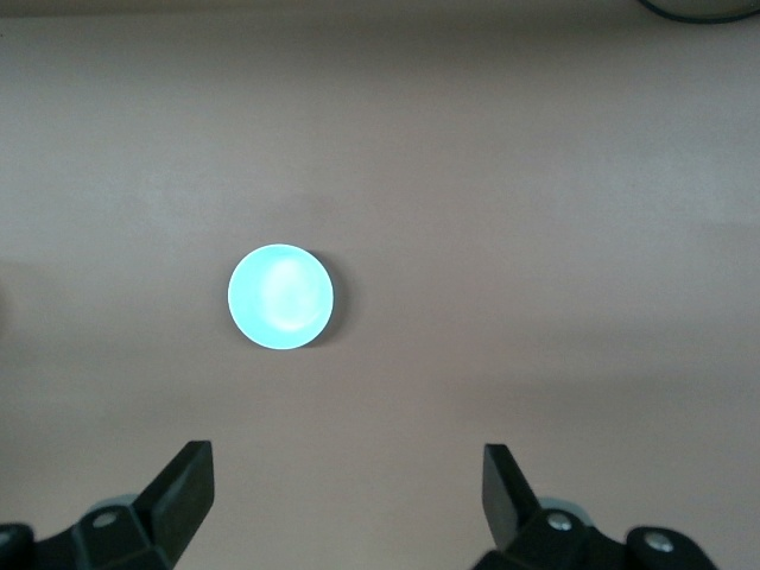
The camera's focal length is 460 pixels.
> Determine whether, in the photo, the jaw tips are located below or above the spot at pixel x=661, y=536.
above
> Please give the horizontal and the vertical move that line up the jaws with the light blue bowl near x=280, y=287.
10.8cm left and 1.3cm up
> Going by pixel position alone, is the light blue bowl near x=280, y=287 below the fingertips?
no
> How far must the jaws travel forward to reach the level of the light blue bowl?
39.2cm
